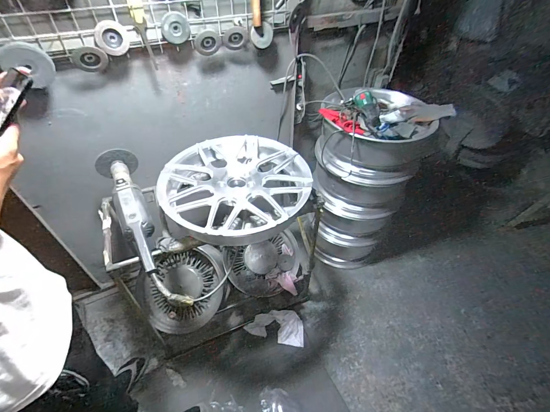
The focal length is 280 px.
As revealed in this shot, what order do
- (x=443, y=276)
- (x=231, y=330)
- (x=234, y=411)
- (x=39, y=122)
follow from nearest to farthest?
1. (x=39, y=122)
2. (x=234, y=411)
3. (x=231, y=330)
4. (x=443, y=276)

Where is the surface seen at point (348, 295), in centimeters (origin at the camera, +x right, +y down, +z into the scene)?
(37.4, 45.4, 141.6)

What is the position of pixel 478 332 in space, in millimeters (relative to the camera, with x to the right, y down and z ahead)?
(894, 556, 1226)

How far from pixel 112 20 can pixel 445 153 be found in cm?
173.2

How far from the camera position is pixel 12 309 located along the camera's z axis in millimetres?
492

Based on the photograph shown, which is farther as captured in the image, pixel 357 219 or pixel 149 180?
pixel 357 219

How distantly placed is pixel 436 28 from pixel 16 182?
214.9cm

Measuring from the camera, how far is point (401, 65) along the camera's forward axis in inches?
70.49

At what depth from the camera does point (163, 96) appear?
3.349 feet

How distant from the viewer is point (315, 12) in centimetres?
110.9

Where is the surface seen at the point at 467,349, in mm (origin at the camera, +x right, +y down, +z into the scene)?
(829, 615, 1199)

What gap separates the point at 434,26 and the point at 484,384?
185.5 centimetres

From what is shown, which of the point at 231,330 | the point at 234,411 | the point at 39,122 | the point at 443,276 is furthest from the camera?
the point at 443,276

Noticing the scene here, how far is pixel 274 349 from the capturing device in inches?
49.40

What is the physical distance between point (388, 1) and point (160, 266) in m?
1.499

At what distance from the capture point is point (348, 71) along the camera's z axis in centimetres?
134.8

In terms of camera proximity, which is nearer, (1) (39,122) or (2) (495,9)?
(1) (39,122)

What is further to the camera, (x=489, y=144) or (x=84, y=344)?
(x=489, y=144)

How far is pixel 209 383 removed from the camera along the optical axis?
3.790ft

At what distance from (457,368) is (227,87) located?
1.496 m

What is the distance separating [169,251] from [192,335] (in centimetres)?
64.4

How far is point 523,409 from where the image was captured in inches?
42.21

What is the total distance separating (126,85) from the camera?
0.954m
